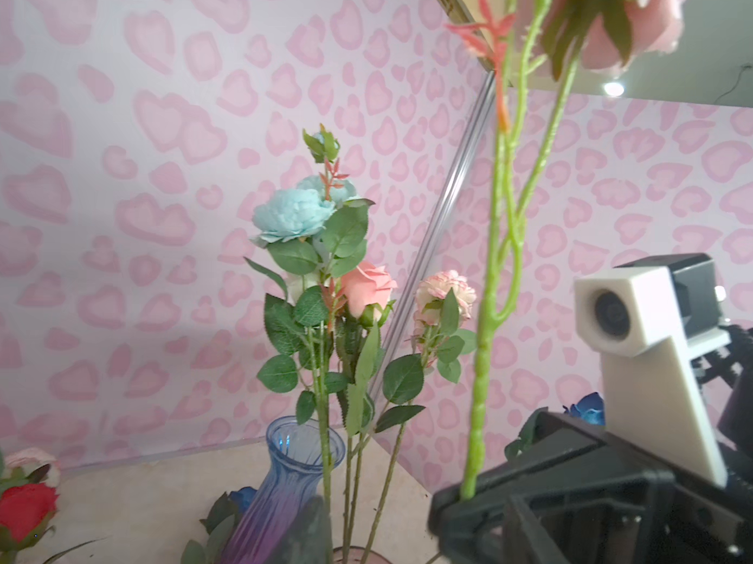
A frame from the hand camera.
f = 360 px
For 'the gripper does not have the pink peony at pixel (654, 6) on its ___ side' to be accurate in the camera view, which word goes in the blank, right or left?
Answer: Left
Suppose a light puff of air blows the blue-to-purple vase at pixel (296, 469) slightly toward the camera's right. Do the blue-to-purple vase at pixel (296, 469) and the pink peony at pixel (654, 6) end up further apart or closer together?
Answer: Closer together
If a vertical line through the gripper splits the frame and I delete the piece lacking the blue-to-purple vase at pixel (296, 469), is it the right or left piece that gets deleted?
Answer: Right
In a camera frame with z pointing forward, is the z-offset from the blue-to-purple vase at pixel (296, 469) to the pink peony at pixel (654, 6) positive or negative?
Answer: Negative
